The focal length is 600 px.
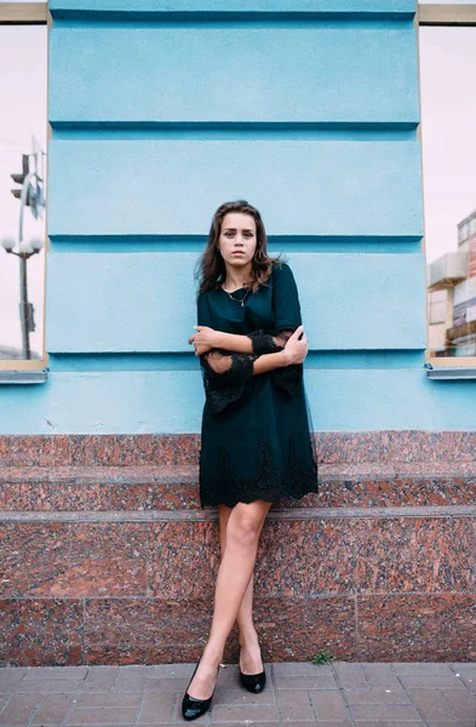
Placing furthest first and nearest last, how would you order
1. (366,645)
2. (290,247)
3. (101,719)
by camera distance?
(290,247) → (366,645) → (101,719)

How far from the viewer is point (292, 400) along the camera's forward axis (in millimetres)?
2930

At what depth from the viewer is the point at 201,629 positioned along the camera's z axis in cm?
311

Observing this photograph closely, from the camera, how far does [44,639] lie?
307cm

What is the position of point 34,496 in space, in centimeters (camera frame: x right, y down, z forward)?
(-109, 71, 320)

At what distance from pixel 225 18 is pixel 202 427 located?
2.61m

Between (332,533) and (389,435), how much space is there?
2.42 feet

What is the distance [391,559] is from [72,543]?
169cm

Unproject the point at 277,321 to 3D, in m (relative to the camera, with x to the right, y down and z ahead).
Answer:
(0.20, -0.20, 2.92)

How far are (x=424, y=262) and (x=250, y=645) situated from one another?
8.03 ft

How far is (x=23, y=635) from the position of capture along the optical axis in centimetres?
307

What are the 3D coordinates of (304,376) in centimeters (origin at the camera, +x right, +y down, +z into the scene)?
(40, 8, 362)

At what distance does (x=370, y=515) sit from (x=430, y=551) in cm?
37

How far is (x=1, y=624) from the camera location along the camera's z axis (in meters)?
3.07

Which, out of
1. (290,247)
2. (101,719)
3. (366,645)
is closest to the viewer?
(101,719)

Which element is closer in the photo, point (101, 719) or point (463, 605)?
point (101, 719)

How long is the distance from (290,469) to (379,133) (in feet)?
7.45

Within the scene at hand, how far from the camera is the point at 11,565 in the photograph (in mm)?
3102

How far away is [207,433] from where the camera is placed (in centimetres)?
298

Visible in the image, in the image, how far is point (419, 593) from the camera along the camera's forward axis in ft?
10.3

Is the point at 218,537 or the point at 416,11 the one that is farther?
the point at 416,11

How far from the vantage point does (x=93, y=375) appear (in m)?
3.64

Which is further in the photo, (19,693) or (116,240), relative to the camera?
(116,240)
